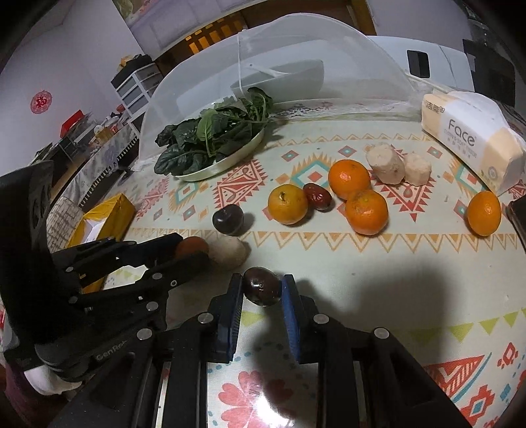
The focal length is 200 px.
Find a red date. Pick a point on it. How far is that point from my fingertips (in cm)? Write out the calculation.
Where the fingertips would meet: at (261, 283), depth: about 12.9 cm
Red date: at (317, 197), depth: about 15.9 cm
Forward = object depth - fingertip depth = 15.9 - 12.9 = 3.0 cm
Right of the fingertips: about 4.6 cm
Down from the fingertips: about -6.1 cm
Distance = sqrt(forward^2 + right^2 + down^2) = sqrt(3.0^2 + 4.6^2 + (-6.1)^2) = 8.2 cm
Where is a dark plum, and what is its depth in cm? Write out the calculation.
Pixel: (262, 286)
Edges: (261, 267), (261, 306)
Apparent size = 306 - 267 = 39 px
Actual size: about 2.5 cm
Distance from the camera = focal length * actual size / apparent size = 200 * 2.5 / 39 = 12.8 cm
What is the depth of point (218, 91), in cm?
39.5
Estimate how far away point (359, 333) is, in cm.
7.1
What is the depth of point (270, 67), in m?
0.332
